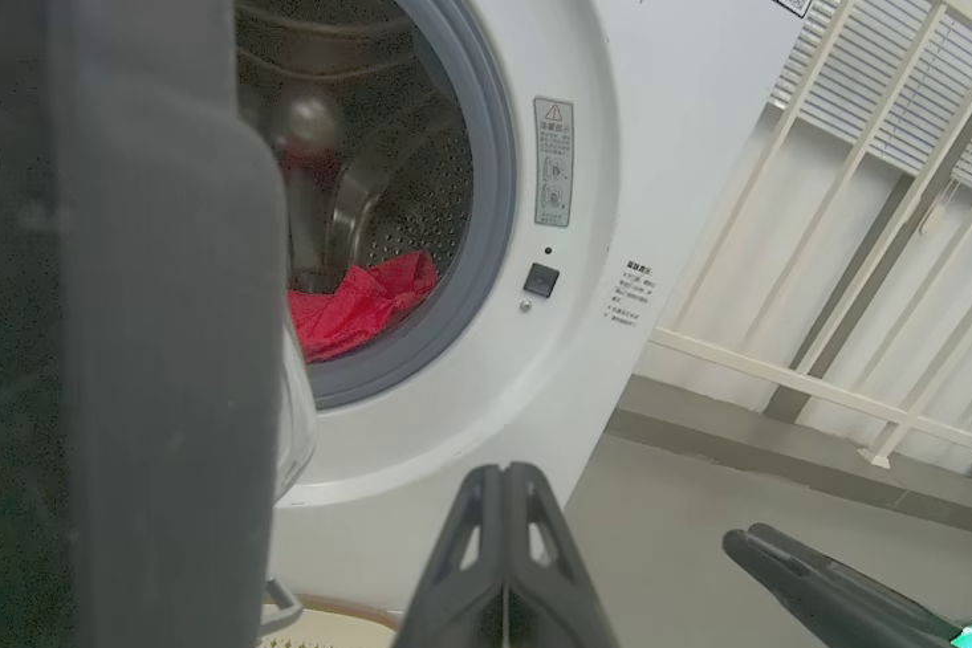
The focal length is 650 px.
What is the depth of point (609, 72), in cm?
38.5
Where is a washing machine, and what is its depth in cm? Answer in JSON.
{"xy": [507, 69], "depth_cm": 38.9}
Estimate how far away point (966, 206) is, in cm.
124.6
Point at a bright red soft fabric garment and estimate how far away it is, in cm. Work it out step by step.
Location: (382, 290)
Opposite edges: (352, 267), (378, 334)
Apparent size = √((378 - 352)² + (334 - 267)²) = 72 px
True size ≈ 6.0 cm
Distance from the camera = focal length × true size / apparent size = 650 × 6.0 / 72 = 54.2 cm
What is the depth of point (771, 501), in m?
1.28
